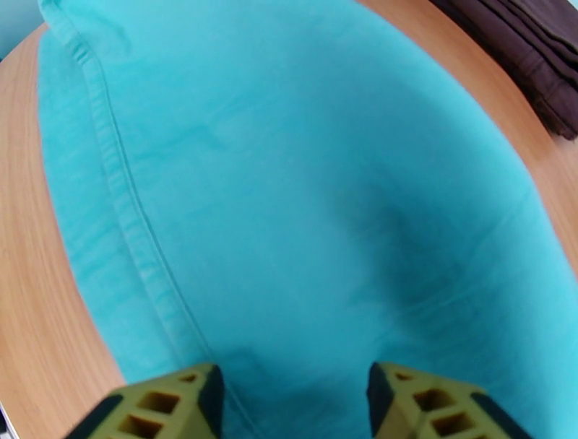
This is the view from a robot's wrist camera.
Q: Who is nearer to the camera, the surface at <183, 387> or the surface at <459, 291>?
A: The surface at <183, 387>.
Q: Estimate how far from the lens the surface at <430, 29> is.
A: Depth: 0.163 metres.
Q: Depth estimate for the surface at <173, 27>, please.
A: I'd say 0.143 metres.
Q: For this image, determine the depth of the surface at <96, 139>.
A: It's roughly 0.122 metres from the lens.
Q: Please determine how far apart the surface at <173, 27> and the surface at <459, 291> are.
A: Roughly 0.208 metres in a straight line.
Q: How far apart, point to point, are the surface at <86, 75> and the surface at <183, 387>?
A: 0.179 metres or so.
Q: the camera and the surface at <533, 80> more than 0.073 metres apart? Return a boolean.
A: True
